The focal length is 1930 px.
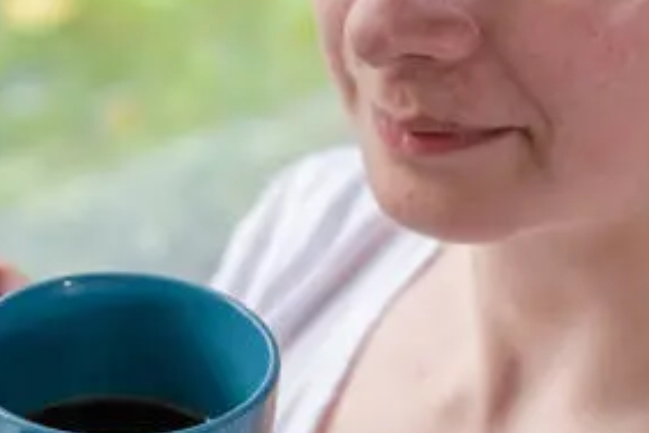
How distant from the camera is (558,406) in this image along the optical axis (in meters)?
1.07

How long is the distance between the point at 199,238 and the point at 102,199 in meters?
0.08

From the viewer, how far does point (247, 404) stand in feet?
2.28

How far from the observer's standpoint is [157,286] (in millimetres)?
785

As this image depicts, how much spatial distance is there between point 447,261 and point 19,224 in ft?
1.48

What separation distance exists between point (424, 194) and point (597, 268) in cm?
17

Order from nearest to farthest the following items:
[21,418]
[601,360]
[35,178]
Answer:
[21,418] → [601,360] → [35,178]

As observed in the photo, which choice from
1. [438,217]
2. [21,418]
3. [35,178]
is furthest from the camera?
[35,178]

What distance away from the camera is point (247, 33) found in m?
1.57

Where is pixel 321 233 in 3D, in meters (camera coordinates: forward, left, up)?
(1.19, 0.00, -0.01)

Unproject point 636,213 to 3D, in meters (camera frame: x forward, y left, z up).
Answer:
(0.96, -0.16, 0.00)

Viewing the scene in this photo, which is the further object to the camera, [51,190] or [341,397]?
[51,190]

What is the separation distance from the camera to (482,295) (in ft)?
3.60

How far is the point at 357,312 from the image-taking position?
1165 millimetres

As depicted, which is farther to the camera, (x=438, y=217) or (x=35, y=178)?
(x=35, y=178)

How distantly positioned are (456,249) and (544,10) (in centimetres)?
34

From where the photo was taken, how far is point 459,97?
2.81ft

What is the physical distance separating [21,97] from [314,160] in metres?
0.34

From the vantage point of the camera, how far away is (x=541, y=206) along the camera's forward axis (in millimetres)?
892

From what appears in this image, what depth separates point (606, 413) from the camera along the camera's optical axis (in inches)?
41.4

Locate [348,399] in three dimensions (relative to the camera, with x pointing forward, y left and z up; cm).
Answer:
(113, -1, -11)

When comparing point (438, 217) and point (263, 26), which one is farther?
point (263, 26)

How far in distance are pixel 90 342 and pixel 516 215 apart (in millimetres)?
219
